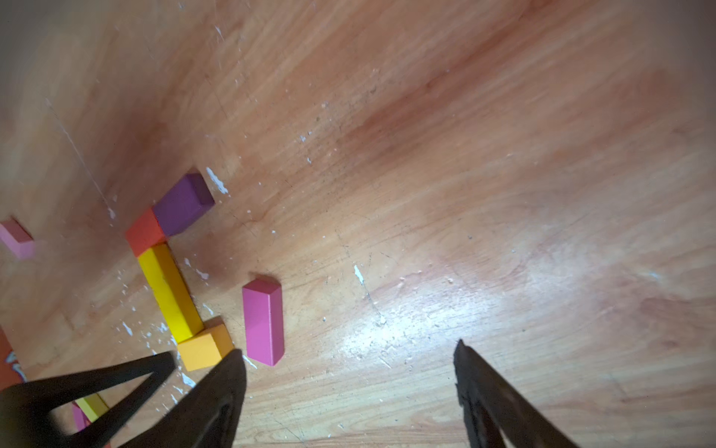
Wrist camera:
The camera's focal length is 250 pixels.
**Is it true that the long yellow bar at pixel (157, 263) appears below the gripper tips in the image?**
No.

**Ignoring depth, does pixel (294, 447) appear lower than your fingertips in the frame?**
Yes.

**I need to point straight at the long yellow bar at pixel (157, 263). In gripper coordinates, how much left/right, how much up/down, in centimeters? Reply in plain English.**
Aligning the claw with the long yellow bar at pixel (157, 263) in the gripper's frame takes 19.0 centimetres to the left and 5.8 centimetres down.

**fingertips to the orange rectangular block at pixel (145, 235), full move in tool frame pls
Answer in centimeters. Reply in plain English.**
Go 20.1 centimetres to the left, 3.5 centimetres down and 14.7 centimetres forward.

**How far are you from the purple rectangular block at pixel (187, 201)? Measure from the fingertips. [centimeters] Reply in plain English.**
Estimated at 19.0 centimetres.

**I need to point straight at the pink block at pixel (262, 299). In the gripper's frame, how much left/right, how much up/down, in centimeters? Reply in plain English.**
The alignment correction needed for the pink block at pixel (262, 299) in the end effector's frame is 7.0 centimetres to the left and 5.3 centimetres down.

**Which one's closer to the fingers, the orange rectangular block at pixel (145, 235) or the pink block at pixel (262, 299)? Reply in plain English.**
Go with the pink block.

